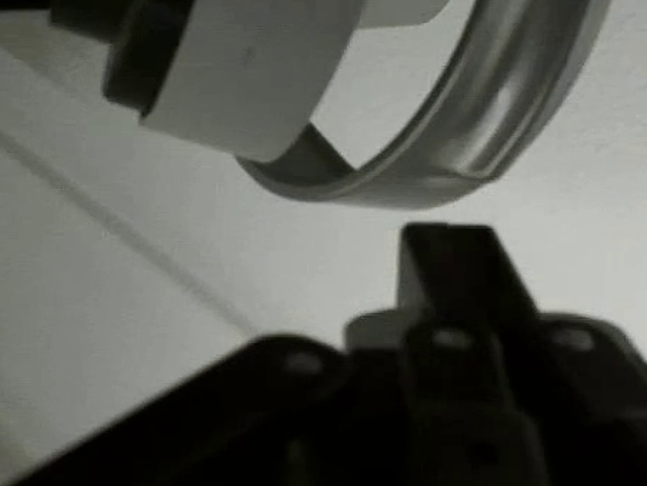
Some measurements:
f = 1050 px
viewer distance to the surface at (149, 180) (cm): 81
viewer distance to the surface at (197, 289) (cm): 82
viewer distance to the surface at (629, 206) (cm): 61
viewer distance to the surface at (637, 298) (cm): 63
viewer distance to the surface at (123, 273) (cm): 86
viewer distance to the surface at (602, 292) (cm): 64
